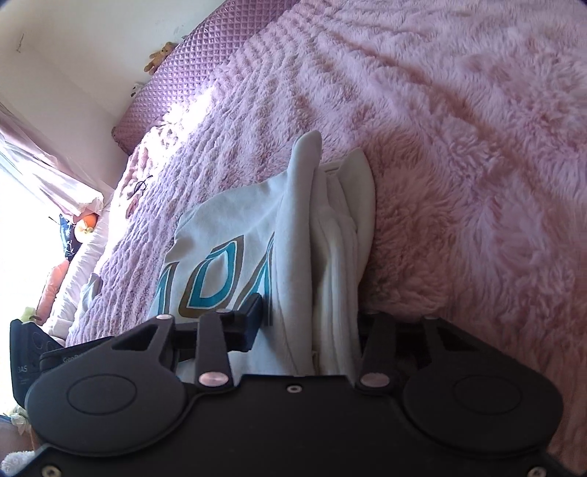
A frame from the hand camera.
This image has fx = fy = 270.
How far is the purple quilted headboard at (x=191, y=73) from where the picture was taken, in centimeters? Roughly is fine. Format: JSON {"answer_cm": 156}
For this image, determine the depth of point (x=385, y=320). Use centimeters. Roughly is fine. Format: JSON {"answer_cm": 9}
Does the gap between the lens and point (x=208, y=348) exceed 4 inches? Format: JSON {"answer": false}
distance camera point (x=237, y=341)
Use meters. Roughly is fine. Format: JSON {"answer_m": 0.09}
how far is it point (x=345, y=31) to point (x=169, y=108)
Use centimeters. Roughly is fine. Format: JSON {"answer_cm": 165}
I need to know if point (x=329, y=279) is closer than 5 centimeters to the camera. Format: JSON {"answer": false}
